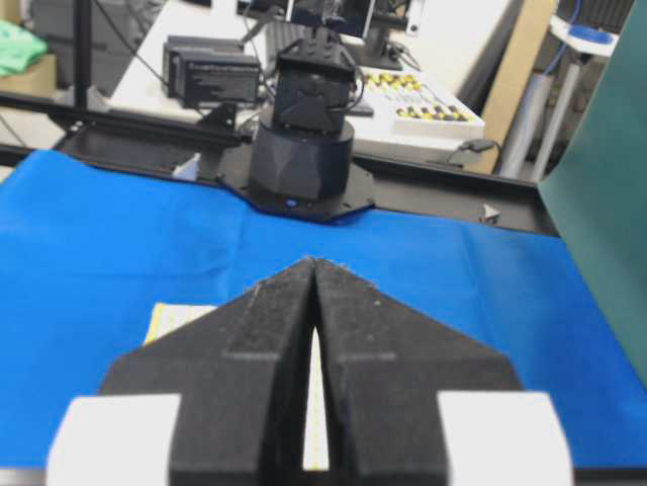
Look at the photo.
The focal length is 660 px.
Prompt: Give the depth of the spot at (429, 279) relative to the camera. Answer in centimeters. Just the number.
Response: 71.8

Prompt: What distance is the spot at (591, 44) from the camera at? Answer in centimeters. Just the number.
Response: 226.2

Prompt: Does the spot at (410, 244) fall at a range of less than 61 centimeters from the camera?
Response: no

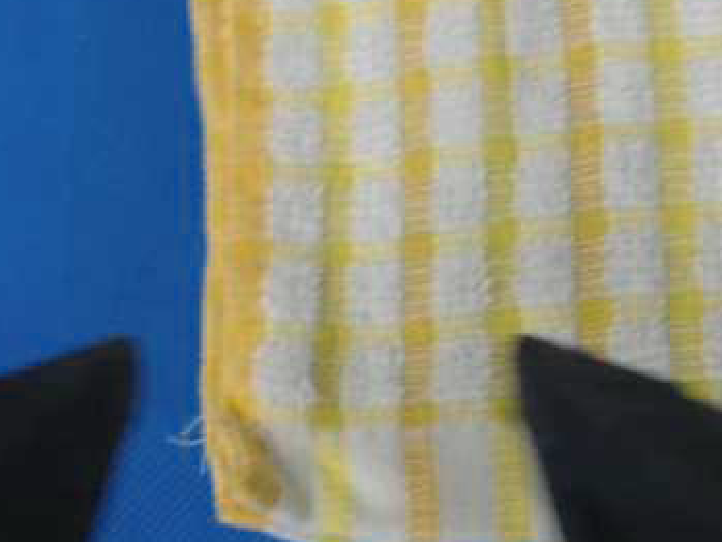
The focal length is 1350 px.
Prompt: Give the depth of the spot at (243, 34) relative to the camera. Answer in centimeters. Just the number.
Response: 21.9

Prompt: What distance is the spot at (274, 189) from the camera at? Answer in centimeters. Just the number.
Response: 21.6

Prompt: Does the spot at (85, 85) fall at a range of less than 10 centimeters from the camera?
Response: no

